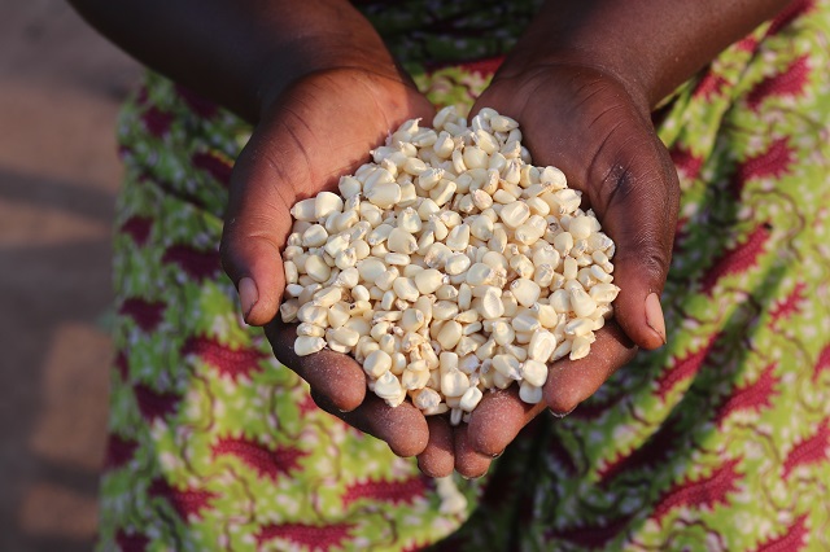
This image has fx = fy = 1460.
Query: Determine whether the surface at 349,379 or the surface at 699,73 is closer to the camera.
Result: the surface at 349,379
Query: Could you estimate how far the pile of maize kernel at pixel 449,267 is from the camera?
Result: 61.1 centimeters
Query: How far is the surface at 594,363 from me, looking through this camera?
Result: 58.2 centimeters
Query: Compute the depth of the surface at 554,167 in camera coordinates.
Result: 62.7 centimeters
